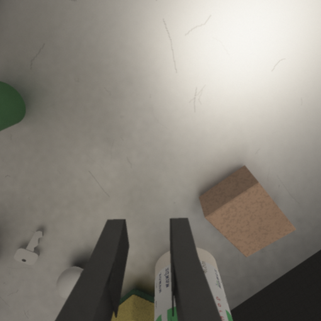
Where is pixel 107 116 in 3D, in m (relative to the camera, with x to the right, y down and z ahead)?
(-0.037, -0.031, 0.145)

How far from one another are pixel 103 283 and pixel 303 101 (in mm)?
164

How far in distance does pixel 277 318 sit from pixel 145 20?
2.163 feet

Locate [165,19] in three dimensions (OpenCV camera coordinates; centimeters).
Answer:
(0.3, -8.2, 12.0)

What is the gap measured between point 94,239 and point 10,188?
8.3cm

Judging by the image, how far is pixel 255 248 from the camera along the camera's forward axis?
0.549 ft

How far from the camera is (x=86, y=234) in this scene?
0.194 metres

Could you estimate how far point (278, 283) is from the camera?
52.5 cm

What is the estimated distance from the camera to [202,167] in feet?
0.537

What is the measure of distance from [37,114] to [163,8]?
0.350 ft

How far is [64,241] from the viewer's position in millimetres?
198

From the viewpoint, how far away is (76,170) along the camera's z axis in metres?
0.164

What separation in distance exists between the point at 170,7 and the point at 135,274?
0.780 ft

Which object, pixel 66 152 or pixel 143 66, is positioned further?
pixel 66 152

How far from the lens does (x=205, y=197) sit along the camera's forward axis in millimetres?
168

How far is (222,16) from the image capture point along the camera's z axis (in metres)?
0.119

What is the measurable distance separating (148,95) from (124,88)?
1.6 cm

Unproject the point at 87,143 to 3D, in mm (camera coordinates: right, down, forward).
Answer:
(-54, -13, 154)

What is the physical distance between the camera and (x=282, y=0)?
0.116m
